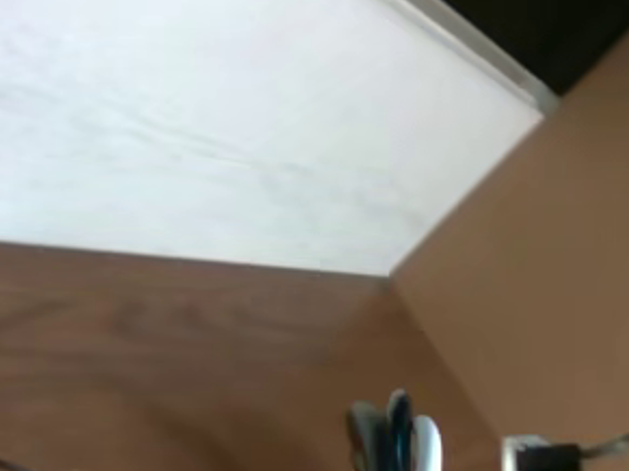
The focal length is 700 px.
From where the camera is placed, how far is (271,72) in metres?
0.65

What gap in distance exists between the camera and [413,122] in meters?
0.83

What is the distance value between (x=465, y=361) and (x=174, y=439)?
1.840 feet

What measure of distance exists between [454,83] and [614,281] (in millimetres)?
351

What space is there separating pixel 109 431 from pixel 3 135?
9.43 inches

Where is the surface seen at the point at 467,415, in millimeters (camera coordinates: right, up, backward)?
(224, -263, -993)

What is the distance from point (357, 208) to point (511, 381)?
34.5 cm

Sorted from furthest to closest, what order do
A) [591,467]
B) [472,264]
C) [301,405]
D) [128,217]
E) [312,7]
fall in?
[472,264] → [591,467] → [301,405] → [128,217] → [312,7]

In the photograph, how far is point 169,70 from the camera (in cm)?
59.1

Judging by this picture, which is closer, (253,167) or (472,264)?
(253,167)

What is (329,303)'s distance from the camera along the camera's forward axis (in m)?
0.96

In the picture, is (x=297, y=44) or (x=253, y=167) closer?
(x=297, y=44)

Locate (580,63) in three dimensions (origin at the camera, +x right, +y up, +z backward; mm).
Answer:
(375, 243, -965)

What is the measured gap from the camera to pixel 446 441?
89.4 centimetres

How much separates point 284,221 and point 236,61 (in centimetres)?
27.3

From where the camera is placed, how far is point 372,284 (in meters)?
1.09

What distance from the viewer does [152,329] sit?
0.69m

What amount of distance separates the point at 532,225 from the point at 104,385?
2.104 ft

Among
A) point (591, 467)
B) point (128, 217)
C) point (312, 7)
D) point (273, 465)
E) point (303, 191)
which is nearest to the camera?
point (312, 7)

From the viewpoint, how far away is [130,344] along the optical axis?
0.65m

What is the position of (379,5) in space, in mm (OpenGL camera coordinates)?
(62, 212, -656)

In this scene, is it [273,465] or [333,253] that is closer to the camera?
[273,465]

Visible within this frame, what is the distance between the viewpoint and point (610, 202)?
3.023 feet
